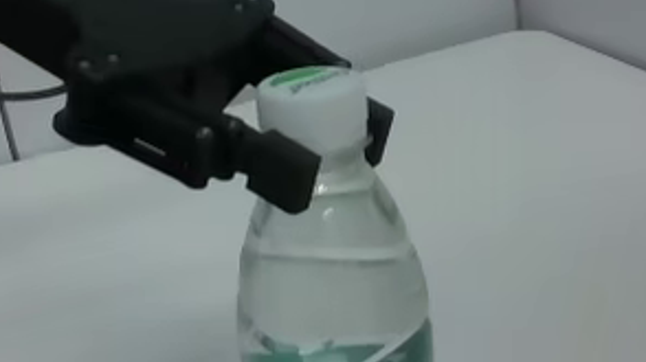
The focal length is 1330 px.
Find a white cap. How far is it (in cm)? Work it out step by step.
Position in the image: (315, 108)
Endpoints: (260, 116), (368, 107)
Size in pixels = √((368 − 260)² + (116 − 107)²) = 108 px
Physical size ≈ 3.2 cm
Depth = focal length × physical size / size in pixels = 1330 × 3.2 / 108 = 39.4 cm
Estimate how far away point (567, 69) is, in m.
0.925
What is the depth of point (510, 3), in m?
1.043
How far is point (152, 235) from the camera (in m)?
0.764
